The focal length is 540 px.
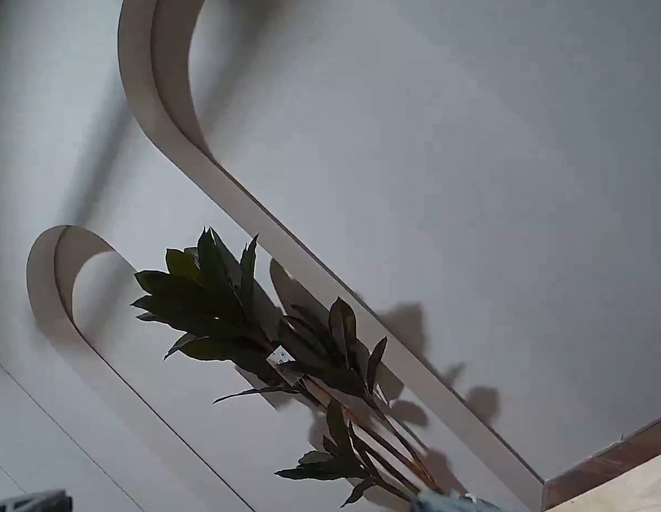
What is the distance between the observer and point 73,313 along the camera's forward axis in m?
2.600

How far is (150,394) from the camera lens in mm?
2560

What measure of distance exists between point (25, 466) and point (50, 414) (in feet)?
1.125

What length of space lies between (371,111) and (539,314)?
0.825 metres

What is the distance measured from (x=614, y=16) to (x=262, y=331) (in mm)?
1301

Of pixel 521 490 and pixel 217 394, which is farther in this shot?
pixel 217 394

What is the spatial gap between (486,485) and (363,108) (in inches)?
51.68

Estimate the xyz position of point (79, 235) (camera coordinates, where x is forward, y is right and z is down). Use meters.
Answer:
(2.401, -1.164, -0.126)

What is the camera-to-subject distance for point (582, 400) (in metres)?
1.766

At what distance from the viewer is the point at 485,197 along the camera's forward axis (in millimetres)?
1709

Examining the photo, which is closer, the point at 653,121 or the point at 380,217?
the point at 653,121

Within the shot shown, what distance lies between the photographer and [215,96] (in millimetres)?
1950

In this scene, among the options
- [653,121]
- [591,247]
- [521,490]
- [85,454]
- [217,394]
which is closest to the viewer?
[653,121]

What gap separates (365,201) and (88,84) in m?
1.090

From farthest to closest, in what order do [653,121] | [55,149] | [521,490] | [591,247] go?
[55,149], [521,490], [591,247], [653,121]

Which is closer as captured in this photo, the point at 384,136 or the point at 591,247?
the point at 591,247

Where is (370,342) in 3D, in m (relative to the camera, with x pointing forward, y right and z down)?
(1.870, 0.149, 0.290)

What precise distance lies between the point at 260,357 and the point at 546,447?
1055 millimetres

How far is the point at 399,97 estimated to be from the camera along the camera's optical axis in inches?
67.64

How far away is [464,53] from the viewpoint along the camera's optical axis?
1.446m

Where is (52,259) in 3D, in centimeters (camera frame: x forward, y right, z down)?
(248.8, -135.9, -1.7)

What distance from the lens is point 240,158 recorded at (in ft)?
6.527

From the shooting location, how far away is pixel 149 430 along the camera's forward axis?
2478 millimetres
